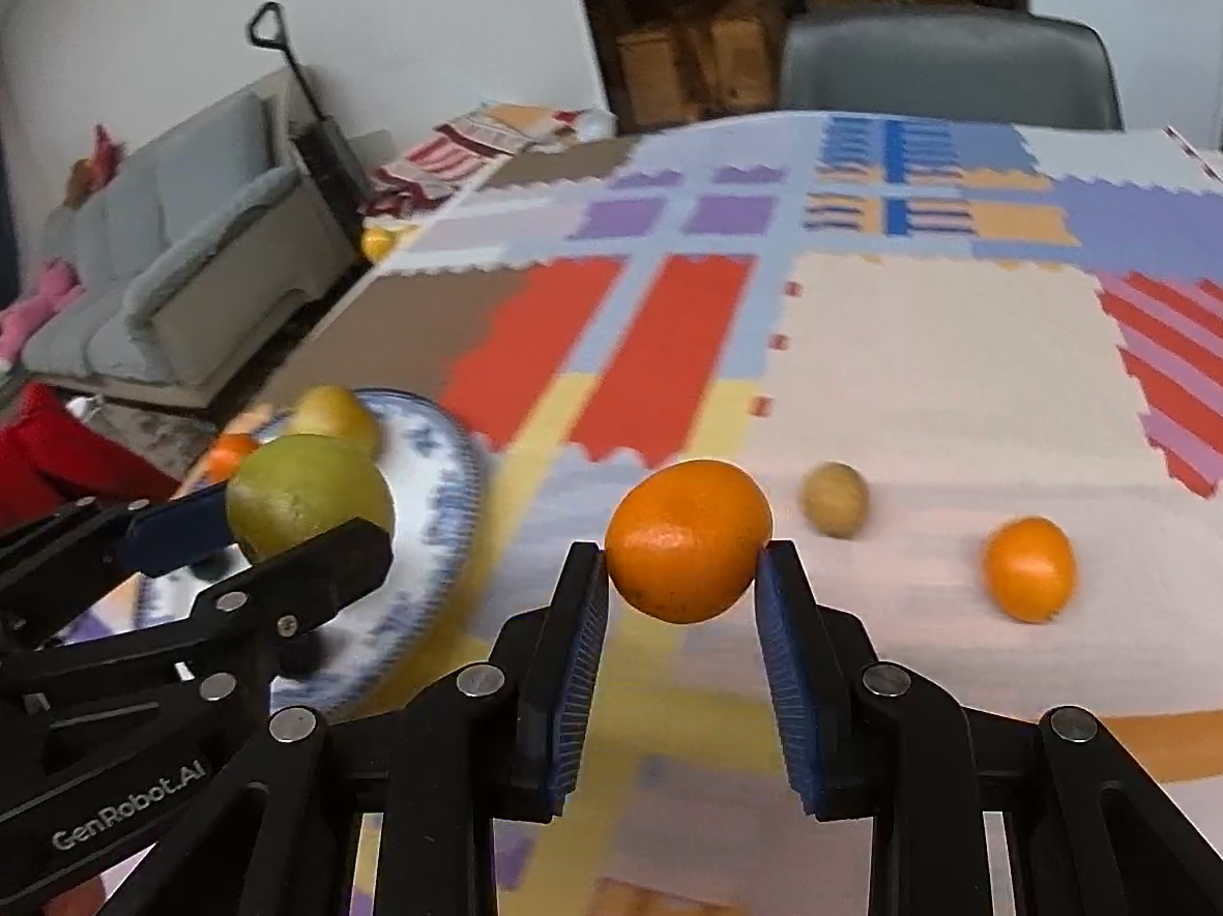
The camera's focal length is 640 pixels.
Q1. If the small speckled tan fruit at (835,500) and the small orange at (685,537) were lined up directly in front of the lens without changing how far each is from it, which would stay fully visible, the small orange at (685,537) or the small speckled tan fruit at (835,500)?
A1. the small orange

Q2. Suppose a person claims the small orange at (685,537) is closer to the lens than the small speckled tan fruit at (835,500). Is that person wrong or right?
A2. right

